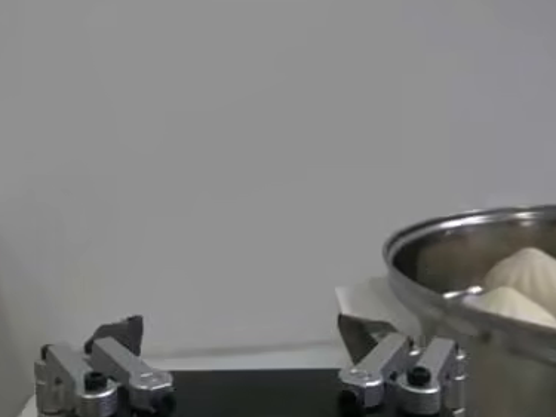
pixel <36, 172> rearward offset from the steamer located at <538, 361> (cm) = 38.1
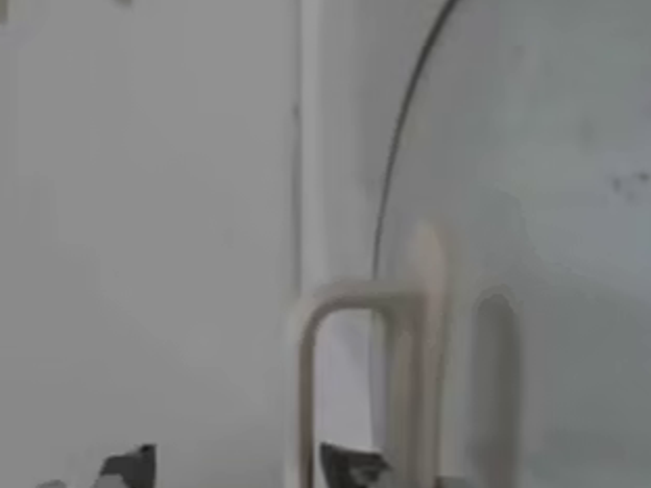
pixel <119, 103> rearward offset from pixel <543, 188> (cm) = 37.8
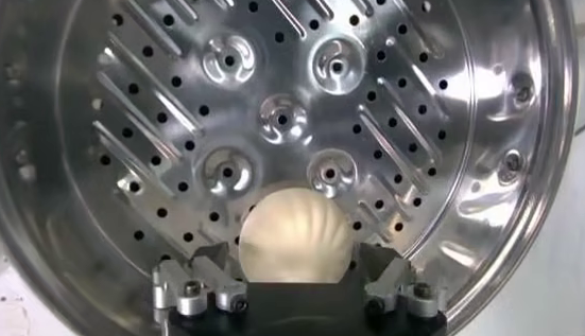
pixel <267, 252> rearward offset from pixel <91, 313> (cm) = 7.4
